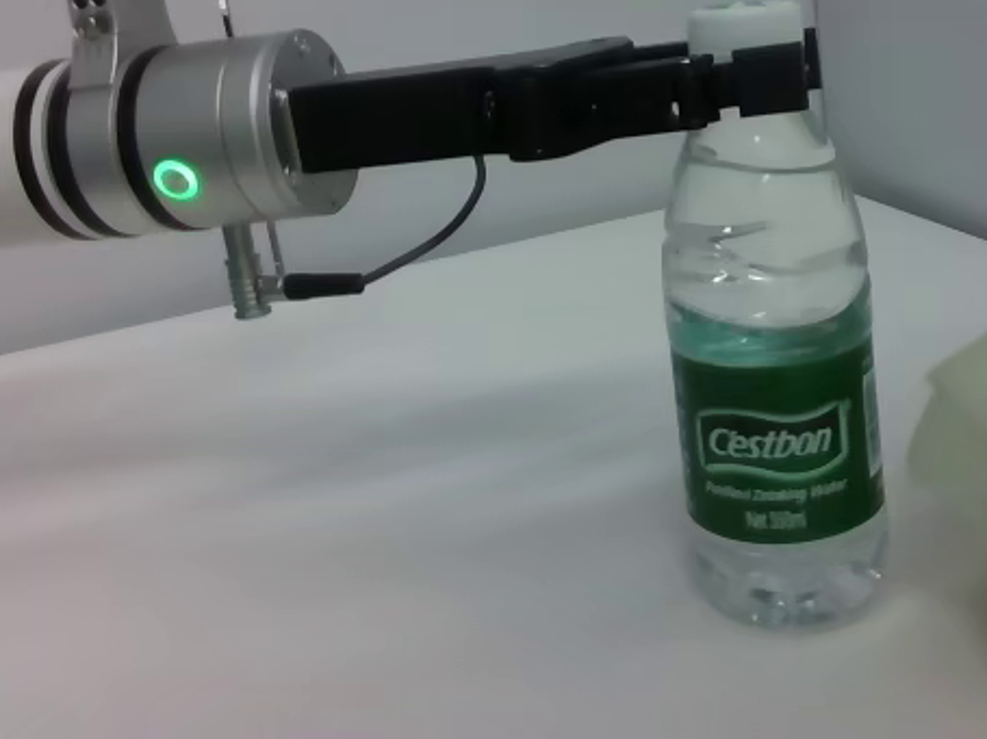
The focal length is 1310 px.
How wide must the gripper open to fit around the bottle located at column 764, row 263? -> approx. 5.5 centimeters
How long is the bottle located at column 764, row 263 at its longest point? -> approx. 14.6 centimeters
